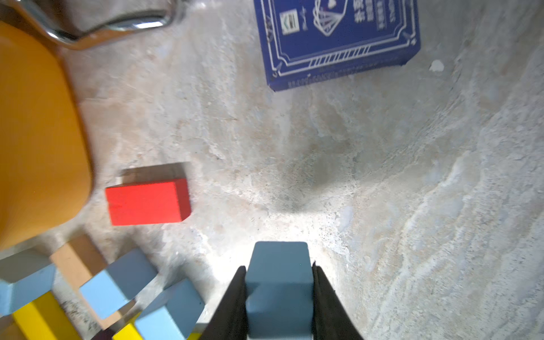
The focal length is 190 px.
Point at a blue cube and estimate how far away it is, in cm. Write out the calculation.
Location: (116, 285)
Edge pixels: (107, 267), (132, 299)
Size in pixels = sqrt((132 - 107)^2 + (299 - 267)^2) = 41 px
Actual size: about 2.9 cm
Distance from the camera = focal length * actual size / size in pixels = 190 * 2.9 / 41 = 13.4 cm
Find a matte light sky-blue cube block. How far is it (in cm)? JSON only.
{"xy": [169, 319], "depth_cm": 13.8}
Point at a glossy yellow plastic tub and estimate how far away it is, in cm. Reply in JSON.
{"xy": [51, 202], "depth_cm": 12.8}
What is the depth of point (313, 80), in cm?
12.7
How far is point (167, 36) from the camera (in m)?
0.142
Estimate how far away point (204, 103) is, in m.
0.146
